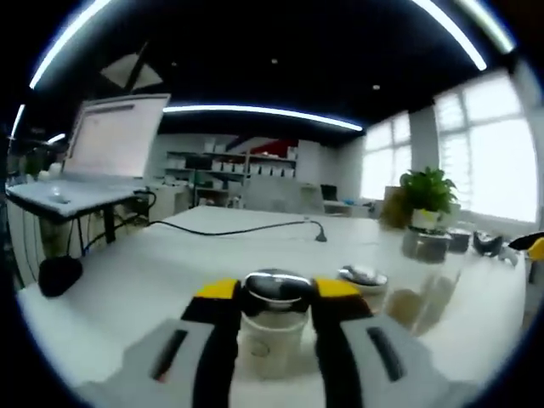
closer one? the surface at column 170, row 103 / the surface at column 363, row 317
Answer in JSON.
=> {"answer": "surface at column 363, row 317"}
Say the depth of the surface at column 363, row 119. [m] Answer in JSON.
=> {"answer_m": 3.85}
what's the real distance the surface at column 234, row 140 to the surface at column 363, row 317
[m] Answer in JSON.
=> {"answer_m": 5.63}
Work out how far the surface at column 234, row 140 is from the camera's viewpoint. [m] Answer in JSON.
=> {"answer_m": 5.17}
